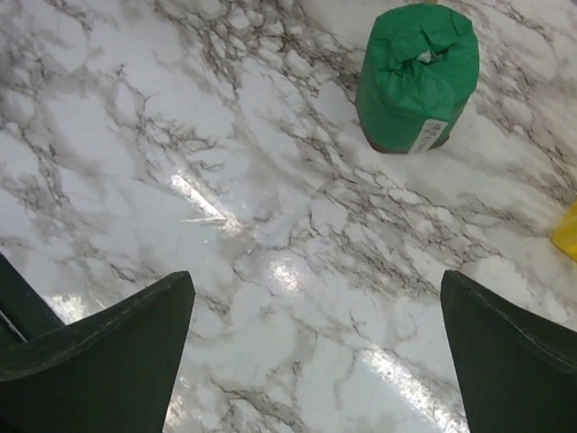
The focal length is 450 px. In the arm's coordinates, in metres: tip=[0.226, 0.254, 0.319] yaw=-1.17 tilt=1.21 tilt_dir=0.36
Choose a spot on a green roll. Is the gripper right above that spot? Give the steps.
Green roll: at (423, 63)
Where the gripper would land: (298, 346)
Gap right in the picture ≈ 0.104 m
Gap up in the picture ≈ 0.230 m
Picture right, in the arm's axes = (cos(yaw), sin(yaw)) = (cos(-1.17), sin(-1.17)) = (0.390, -0.921)
Picture up, in the arm's axes = (-sin(yaw), cos(yaw)) = (0.921, 0.390)
Move = gap right × picture right + gap up × picture up = 0.104 × (0.390, -0.921) + 0.230 × (0.921, 0.390) = (0.252, -0.006) m
New position = tip + move = (0.226, 0.254) + (0.252, -0.006) = (0.478, 0.248) m
Length of the move = √(0.252² + (-0.006)²) = 0.252 m
Lined up (within 0.02 m)? 0.252 ≥ 0.02, so no
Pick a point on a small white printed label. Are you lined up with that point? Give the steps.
Small white printed label: at (433, 128)
Where the gripper would land: (298, 346)
Gap right in the picture ≈ 0.121 m
Gap up in the picture ≈ 0.189 m
Picture right, in the arm's axes = (cos(yaw), sin(yaw)) = (cos(-1.17), sin(-1.17)) = (0.390, -0.921)
Picture up, in the arm's axes = (-sin(yaw), cos(yaw)) = (0.921, 0.390)
Move = gap right × picture right + gap up × picture up = 0.121 × (0.390, -0.921) + 0.189 × (0.921, 0.390) = (0.221, -0.038) m
New position = tip + move = (0.226, 0.254) + (0.221, -0.038) = (0.447, 0.216) m
Length of the move = √(0.221² + (-0.038)²) = 0.224 m
Lined up (within 0.02 m)? 0.224 ≥ 0.02, so no
